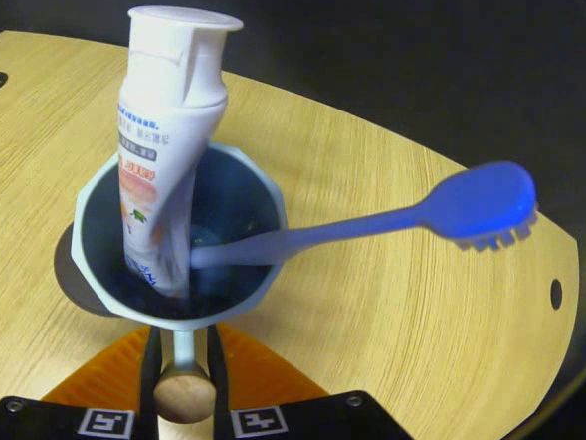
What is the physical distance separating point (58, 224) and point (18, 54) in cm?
35.1

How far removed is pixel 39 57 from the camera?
0.280m

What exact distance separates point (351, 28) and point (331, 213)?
0.204 metres

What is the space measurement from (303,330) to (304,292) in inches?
1.38

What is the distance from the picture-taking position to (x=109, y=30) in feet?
0.988

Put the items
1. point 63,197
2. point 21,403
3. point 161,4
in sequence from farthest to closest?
point 161,4, point 63,197, point 21,403

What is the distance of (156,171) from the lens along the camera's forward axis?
7.6 centimetres

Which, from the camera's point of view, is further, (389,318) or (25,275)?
(389,318)

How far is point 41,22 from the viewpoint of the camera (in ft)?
0.899

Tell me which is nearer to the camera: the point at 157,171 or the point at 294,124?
the point at 157,171

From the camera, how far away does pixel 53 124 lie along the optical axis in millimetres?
245

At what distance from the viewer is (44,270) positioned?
0.186 m

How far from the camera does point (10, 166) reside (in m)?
0.209

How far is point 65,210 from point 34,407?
0.706ft

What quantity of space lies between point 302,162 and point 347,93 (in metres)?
0.117

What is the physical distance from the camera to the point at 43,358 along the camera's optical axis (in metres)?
0.158

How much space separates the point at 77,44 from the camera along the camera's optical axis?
0.307 metres

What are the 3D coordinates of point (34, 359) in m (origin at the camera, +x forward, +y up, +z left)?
(0.155, -0.127, 0.171)

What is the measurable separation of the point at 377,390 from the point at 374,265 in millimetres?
129

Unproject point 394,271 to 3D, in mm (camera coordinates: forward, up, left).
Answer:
(289, -55, -99)

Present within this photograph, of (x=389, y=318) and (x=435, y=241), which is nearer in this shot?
(x=389, y=318)

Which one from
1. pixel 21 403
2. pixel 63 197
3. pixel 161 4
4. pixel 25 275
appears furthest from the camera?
pixel 161 4

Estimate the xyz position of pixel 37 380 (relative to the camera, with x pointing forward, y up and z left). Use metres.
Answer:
(0.149, -0.146, 0.166)
